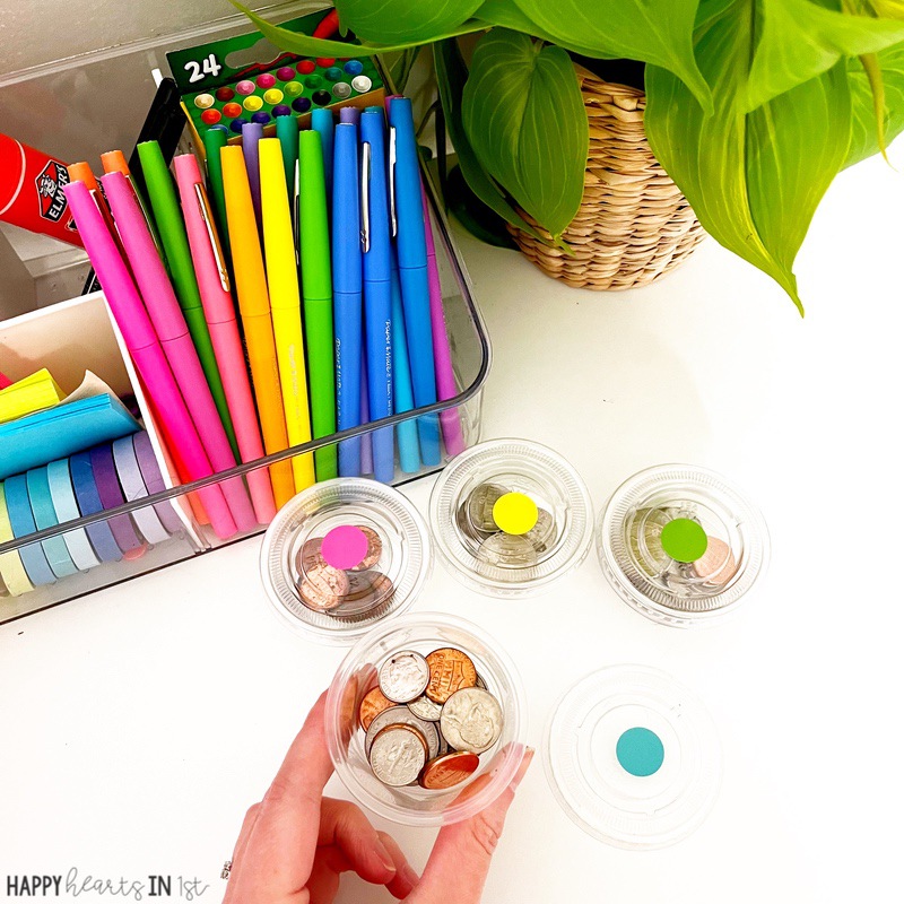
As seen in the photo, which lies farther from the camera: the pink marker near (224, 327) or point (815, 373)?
point (815, 373)
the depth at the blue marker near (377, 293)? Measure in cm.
about 45.1 cm
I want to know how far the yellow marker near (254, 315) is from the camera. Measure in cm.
about 44.8 cm
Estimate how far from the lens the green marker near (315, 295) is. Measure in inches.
about 17.6 in
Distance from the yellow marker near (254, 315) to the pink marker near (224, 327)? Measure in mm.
about 12 mm
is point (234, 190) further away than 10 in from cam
yes
